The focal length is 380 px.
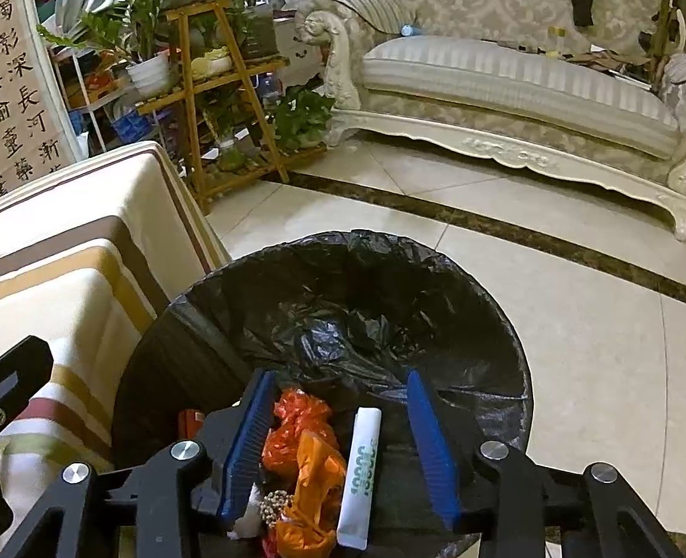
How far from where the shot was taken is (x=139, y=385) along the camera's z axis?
0.231 metres

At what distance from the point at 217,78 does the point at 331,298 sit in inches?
43.10

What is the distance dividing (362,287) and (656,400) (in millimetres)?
880

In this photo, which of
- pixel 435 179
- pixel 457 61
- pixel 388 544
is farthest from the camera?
pixel 435 179

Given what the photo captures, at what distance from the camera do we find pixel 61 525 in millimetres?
47

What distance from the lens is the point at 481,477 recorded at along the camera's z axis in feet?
0.228

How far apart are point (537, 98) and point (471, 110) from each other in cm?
26.9

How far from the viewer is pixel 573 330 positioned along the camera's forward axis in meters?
0.859

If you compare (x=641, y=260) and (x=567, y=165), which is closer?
(x=641, y=260)

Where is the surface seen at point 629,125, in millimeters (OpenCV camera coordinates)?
(969, -522, 930)

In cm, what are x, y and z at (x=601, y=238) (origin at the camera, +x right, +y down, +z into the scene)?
(90.2, -14.6, 109.5)

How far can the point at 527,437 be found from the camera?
173 mm

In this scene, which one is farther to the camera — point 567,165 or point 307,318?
point 567,165

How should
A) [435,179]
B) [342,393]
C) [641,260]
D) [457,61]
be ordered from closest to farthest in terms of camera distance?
[342,393] < [641,260] < [457,61] < [435,179]

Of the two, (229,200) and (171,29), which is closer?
(171,29)

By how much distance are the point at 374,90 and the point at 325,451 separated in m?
1.480

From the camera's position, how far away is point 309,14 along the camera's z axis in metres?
1.310

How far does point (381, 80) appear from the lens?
1326 mm

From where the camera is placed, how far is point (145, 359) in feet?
0.807

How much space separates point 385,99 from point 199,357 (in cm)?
140.4

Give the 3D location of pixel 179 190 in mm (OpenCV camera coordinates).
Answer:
(-185, -100, 392)

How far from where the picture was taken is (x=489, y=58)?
112.5cm

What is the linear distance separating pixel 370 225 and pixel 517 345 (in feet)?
3.428
